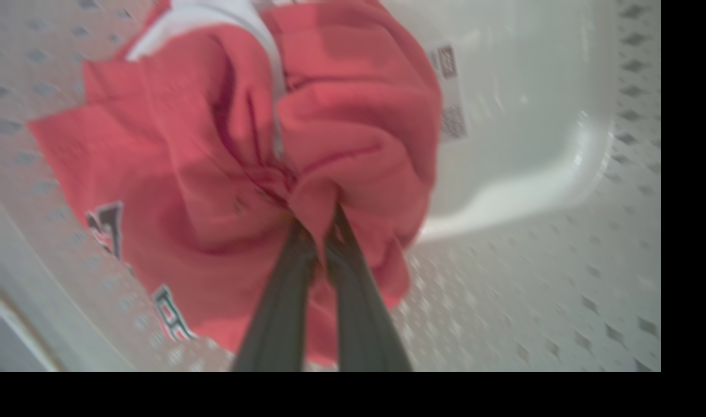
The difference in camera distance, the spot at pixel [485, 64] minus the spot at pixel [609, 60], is 35 mm.
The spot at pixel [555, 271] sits 142 mm from the camera.
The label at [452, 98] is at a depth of 155 mm.
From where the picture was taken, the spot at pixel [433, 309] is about 158 mm away.
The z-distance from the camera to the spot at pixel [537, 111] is 147 mm.
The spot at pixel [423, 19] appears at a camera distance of 144 mm.
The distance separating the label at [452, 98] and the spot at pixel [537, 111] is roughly 50 mm.
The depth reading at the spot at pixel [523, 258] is 158 mm.
